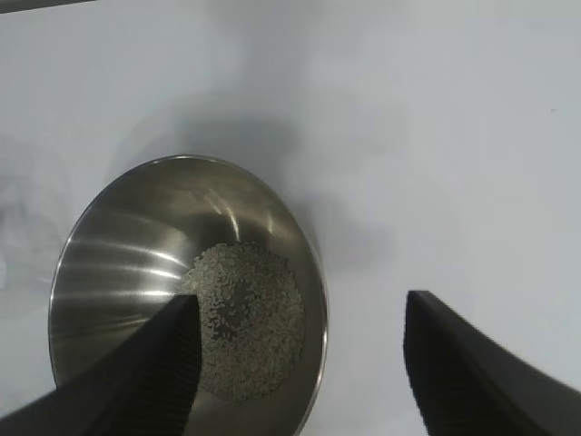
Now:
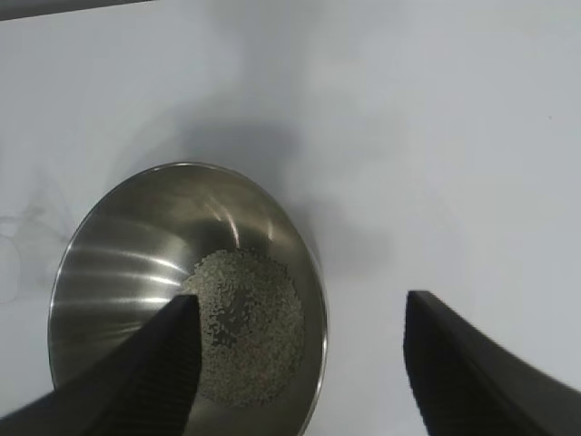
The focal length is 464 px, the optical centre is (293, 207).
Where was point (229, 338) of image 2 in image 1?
[229, 331]
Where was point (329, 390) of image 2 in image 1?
[329, 383]
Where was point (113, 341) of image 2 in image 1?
[113, 334]
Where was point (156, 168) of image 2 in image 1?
[155, 161]
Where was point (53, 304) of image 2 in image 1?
[53, 297]
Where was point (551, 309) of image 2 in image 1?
[551, 303]
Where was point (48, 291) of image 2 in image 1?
[48, 281]
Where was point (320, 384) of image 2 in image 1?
[320, 377]
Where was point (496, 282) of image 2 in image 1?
[496, 276]
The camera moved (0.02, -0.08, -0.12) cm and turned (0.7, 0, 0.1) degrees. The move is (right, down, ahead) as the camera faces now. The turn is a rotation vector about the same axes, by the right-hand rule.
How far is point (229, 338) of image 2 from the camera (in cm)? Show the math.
Same point in image 1: (229, 331)
Lens distortion: small
Corrected for the turn = (229, 331) rotated by (-0.7, 0, -0.1) degrees = (229, 337)
Shift in y = 337 − 338 = -1 px, too small to triangulate
Estimated depth ≈ 34.8 cm
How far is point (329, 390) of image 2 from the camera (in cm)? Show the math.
Same point in image 1: (329, 383)
Lens distortion: small
Corrected for the turn = (329, 383) rotated by (-0.7, 0, -0.1) degrees = (329, 389)
Shift in y = 389 − 390 = -1 px, too small to triangulate
Estimated depth ≈ 33.0 cm
